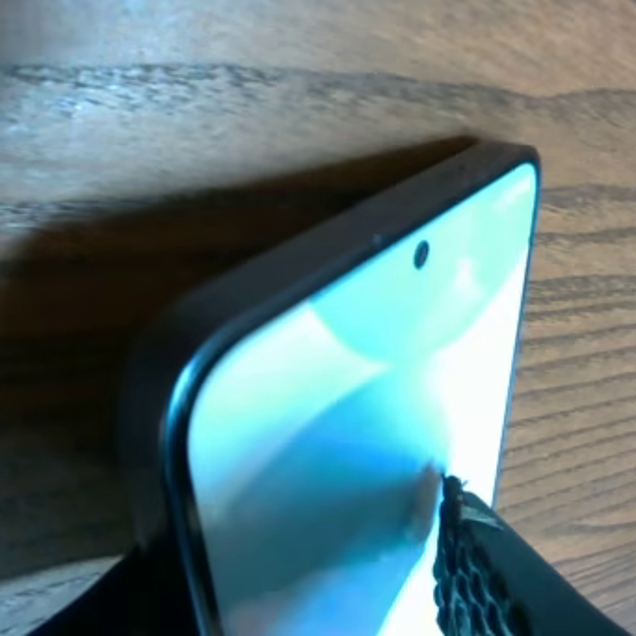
<question>Is the separation between the phone and the tool tip below 0.02 m? (yes/no)</question>
<answer>no</answer>
